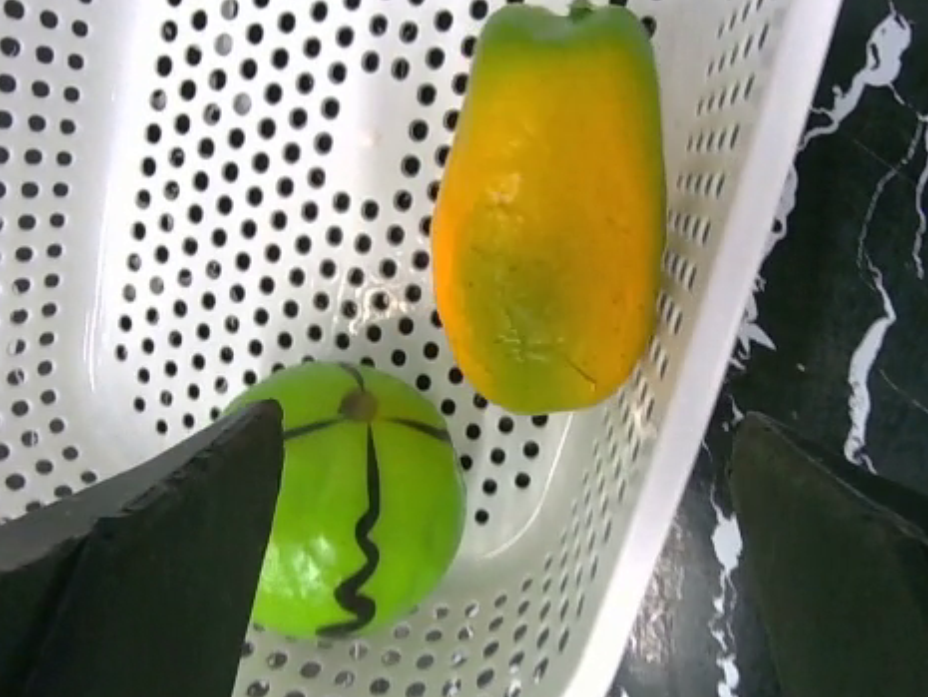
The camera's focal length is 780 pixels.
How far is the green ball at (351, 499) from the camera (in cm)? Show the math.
Physical size ≈ 7.4 cm
Endpoints: (336, 364), (367, 630)
Size in the image = √((367 - 336)² + (630 - 364)²) = 268 px
Distance = focal length × physical size / size in the image = 780 × 7.4 / 268 = 21.5 cm
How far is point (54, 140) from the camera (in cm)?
26.3
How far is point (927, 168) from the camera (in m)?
0.24
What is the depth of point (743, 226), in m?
0.17
